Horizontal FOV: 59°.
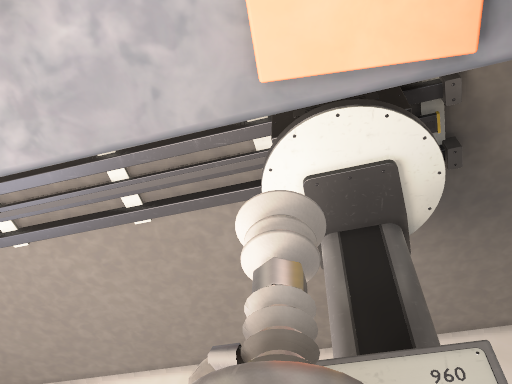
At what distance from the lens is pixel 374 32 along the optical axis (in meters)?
0.30

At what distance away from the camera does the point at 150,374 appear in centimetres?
198.5

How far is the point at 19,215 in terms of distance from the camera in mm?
1476

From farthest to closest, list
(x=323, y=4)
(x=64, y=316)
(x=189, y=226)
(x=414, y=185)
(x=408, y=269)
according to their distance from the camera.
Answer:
(x=64, y=316)
(x=189, y=226)
(x=414, y=185)
(x=408, y=269)
(x=323, y=4)

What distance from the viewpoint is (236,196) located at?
1376 mm

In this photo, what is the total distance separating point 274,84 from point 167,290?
146.5 centimetres

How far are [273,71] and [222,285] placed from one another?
1419mm

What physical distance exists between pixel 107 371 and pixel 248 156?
132.0cm

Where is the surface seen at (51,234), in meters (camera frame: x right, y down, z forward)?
(-0.678, 0.141, 1.500)

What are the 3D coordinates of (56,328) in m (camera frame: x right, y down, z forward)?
(-0.819, 0.560, 1.857)

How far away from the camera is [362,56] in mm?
310

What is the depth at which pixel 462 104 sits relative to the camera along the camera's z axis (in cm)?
121.4

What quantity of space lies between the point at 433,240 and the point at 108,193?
1059mm

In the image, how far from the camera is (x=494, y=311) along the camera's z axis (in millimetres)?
1682

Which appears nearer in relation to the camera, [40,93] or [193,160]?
[40,93]

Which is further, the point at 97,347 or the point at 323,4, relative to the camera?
the point at 97,347

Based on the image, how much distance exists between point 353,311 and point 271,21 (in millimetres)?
758

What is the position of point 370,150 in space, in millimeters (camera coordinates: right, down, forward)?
(259, -94, 1023)

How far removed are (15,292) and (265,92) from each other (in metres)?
1.74

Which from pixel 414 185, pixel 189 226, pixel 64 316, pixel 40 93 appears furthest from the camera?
pixel 64 316

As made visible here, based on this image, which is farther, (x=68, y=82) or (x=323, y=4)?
(x=68, y=82)

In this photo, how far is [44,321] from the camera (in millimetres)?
1834

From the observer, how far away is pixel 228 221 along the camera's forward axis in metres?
1.49
